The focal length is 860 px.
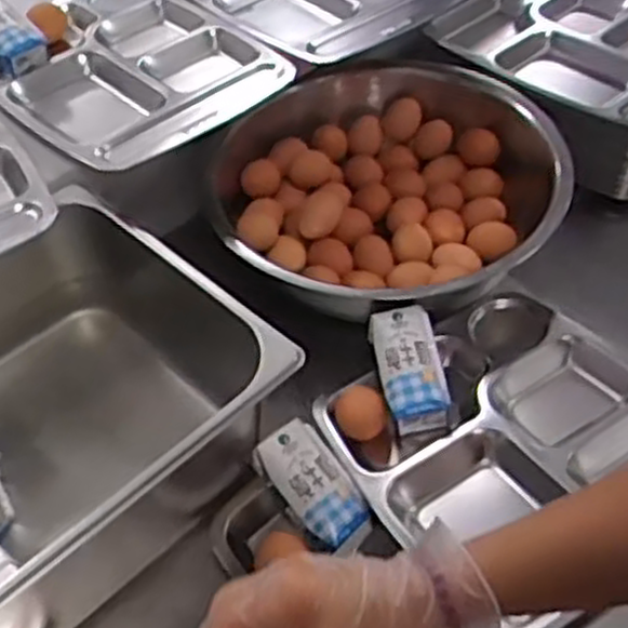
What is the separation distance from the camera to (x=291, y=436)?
699mm

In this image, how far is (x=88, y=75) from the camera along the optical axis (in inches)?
34.77

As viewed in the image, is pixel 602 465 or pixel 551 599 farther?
pixel 602 465

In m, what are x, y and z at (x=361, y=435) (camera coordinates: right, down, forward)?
(0.040, 0.101, 0.731)

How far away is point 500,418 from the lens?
700 mm

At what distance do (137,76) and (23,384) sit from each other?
32.7 centimetres

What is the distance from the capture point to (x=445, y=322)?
813 mm

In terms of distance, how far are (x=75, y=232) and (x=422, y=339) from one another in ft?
1.09

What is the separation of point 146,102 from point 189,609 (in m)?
0.47

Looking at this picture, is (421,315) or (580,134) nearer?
(421,315)

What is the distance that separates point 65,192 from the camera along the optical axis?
0.78 meters

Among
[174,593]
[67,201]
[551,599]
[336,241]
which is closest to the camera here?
[551,599]

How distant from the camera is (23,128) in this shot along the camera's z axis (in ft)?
2.70

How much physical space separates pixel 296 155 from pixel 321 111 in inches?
3.47

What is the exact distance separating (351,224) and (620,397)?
317 mm

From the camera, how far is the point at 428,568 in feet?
1.51

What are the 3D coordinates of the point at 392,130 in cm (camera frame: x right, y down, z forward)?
(9.1, -21.3, 98.8)

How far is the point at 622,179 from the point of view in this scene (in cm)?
94.6

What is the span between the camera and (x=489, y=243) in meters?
0.90

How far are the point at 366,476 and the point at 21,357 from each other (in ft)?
1.16

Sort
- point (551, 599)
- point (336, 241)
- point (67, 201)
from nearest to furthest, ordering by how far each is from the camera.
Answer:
point (551, 599)
point (67, 201)
point (336, 241)

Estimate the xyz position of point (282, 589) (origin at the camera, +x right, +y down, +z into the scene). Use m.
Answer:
(-0.016, 0.143, 0.457)

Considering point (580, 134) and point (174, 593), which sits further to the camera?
point (580, 134)
